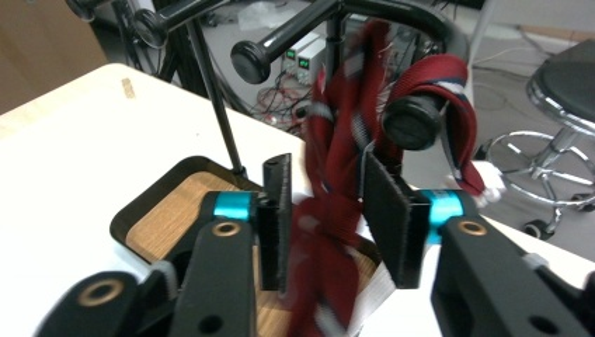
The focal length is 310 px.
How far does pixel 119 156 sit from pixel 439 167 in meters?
1.12

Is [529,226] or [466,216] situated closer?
[466,216]

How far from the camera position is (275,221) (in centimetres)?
7.8

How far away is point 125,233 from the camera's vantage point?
23.4cm

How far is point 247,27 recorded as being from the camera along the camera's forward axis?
2084 millimetres

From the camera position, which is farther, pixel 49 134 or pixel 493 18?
pixel 493 18

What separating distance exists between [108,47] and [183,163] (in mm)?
1945

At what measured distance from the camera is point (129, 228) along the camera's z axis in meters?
0.24

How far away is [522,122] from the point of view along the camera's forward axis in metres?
1.30

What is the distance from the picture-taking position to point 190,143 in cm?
33.3

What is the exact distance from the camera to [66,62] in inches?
60.95

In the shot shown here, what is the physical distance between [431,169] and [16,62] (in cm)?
188.9

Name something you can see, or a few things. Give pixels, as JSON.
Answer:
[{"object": "round peg", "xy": [413, 121]}, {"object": "tie", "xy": [337, 141]}]

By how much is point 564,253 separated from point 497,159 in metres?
1.03

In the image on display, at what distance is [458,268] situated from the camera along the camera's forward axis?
65 mm

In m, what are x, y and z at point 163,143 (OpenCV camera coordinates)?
(-0.147, -0.028, 0.336)

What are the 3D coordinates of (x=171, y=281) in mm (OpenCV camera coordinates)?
(-27, 24, 65)

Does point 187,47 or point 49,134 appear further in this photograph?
point 187,47
